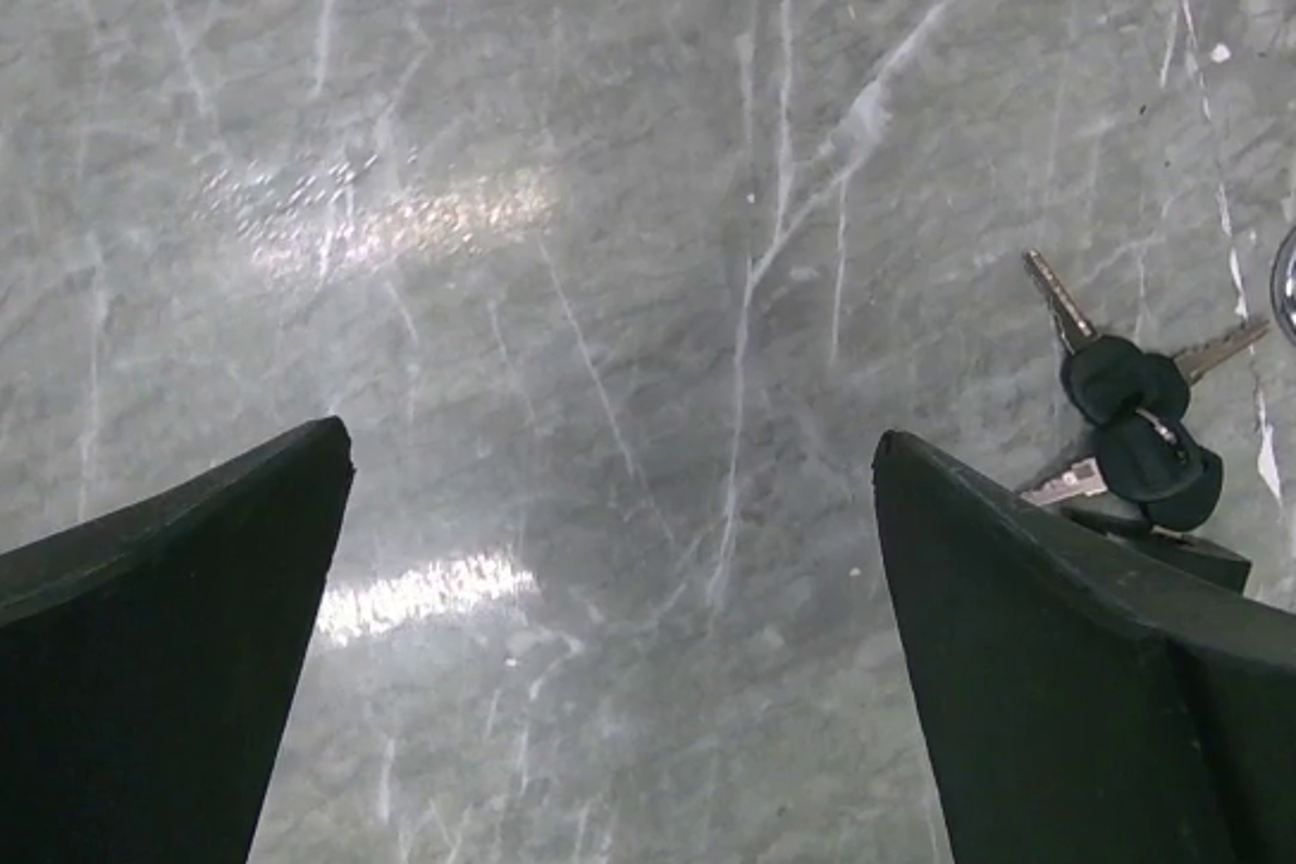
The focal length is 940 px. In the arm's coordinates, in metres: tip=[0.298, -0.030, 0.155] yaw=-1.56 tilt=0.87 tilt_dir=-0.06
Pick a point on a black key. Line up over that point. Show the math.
Black key: pixel (1144, 452)
Going straight down, the gripper lands at: (591, 386)
Error right in the picture ~ 0.171 m
Error up in the picture ~ -0.018 m
Picture right, in the arm's axes = (cos(yaw), sin(yaw)) = (cos(-1.56), sin(-1.56)) = (0.011, -1.000)
Picture up, in the arm's axes = (-sin(yaw), cos(yaw)) = (1.000, 0.011)
Move = error right * picture right + error up * picture up = 0.171 * (0.011, -1.000) + (-0.018) * (1.000, 0.011) = (-0.016, -0.171) m
Goal = tip + move = (0.298, -0.030) + (-0.016, -0.171) = (0.282, -0.201) m
Distance to move = sqrt((-0.016)**2 + (-0.171)**2) = 0.172 m
Lined up before the move (within 0.02 m)? 0.172 >= 0.02, so no
